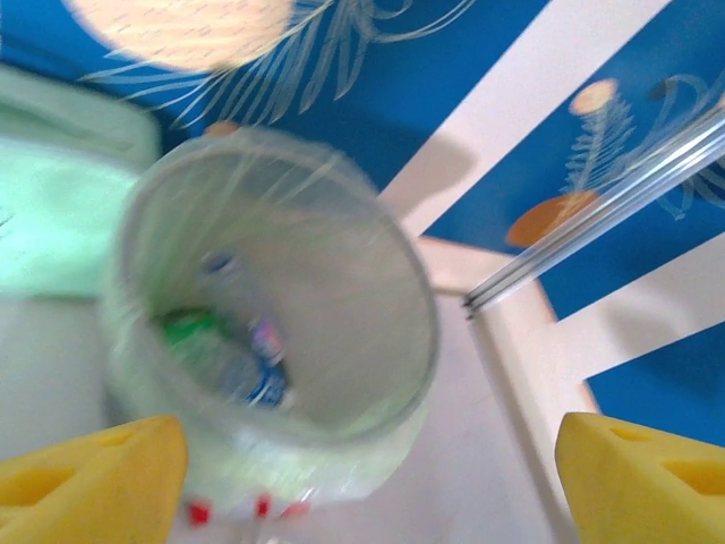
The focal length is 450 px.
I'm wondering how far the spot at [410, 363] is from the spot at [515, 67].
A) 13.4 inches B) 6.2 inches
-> A
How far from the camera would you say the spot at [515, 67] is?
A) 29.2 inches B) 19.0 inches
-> B
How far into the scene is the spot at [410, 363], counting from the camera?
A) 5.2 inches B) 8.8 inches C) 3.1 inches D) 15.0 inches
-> D
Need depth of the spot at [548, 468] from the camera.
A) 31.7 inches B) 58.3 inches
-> A
